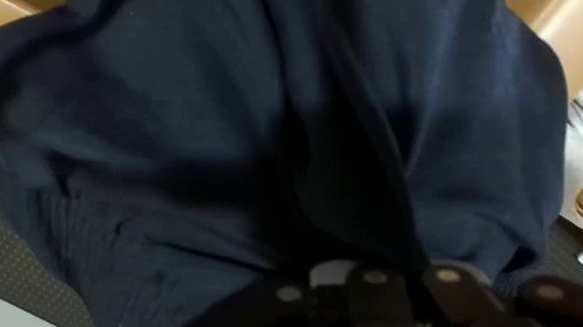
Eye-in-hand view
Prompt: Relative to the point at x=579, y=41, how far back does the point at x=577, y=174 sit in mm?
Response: 275 millimeters

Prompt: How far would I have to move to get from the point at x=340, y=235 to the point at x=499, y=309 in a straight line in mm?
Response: 45 millimeters

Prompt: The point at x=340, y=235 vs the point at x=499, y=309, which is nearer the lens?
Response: The point at x=499, y=309

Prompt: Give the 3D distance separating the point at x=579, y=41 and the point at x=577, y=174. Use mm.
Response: 350 millimeters

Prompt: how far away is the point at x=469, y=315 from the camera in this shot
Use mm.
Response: 114 millimeters

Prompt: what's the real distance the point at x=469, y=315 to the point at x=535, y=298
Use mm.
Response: 17 millimeters

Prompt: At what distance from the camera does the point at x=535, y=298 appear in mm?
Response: 122 millimeters

